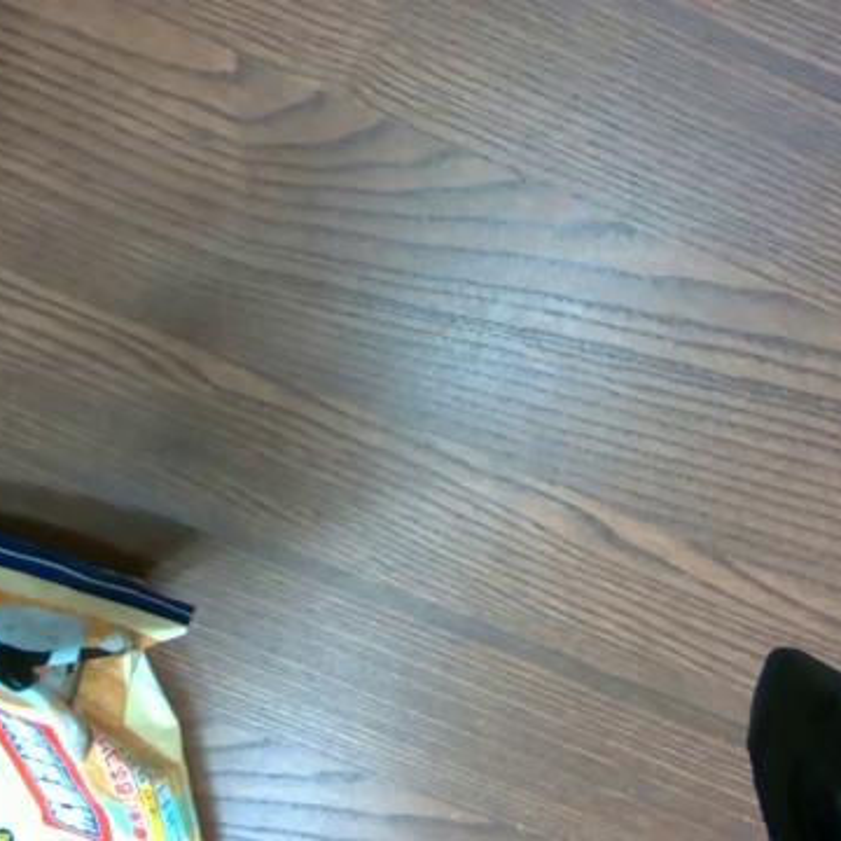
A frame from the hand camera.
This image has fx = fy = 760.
### fingertips to the snack packet @ (71, 772), full move in tool frame pls
Answer in millimetres.
Left 111mm; down 195mm; forward 145mm.

